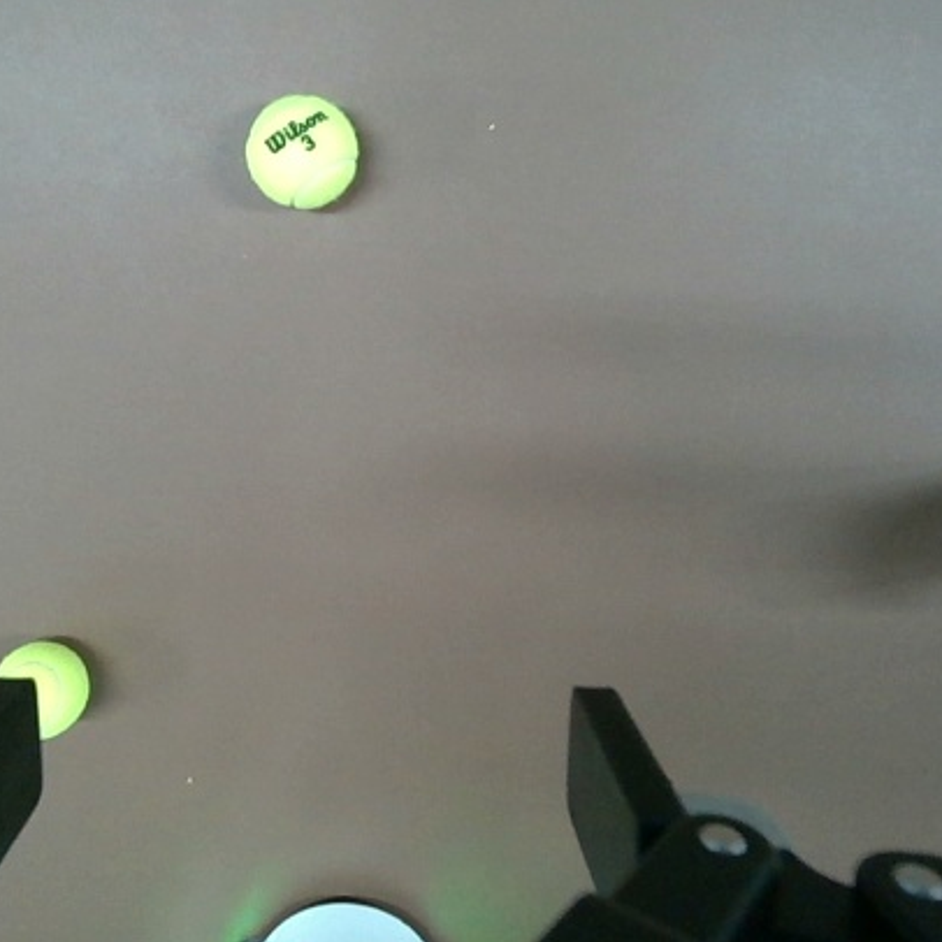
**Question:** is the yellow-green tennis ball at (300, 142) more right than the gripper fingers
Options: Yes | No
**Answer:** No

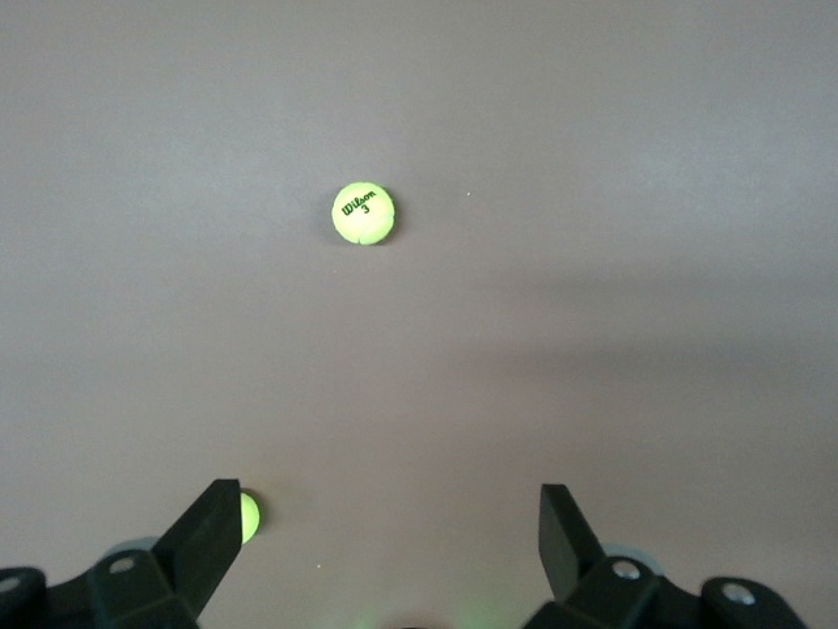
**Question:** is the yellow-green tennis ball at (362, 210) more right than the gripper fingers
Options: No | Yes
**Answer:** No

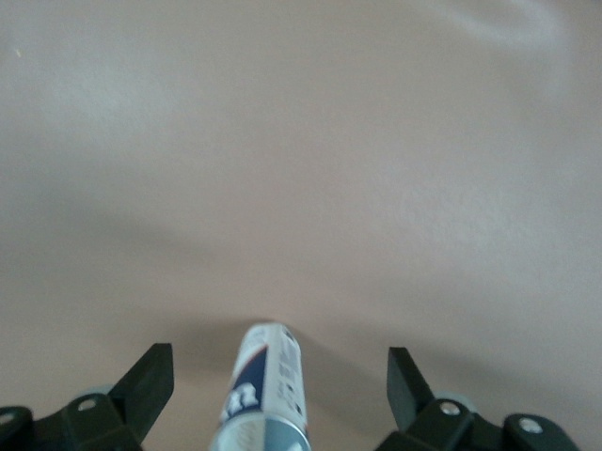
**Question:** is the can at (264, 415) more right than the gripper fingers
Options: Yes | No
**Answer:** No

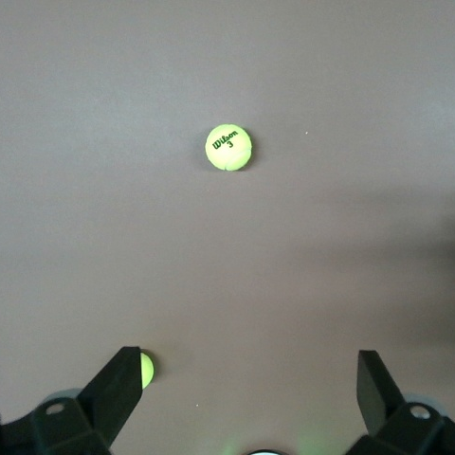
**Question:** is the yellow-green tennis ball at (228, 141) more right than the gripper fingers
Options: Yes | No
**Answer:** No

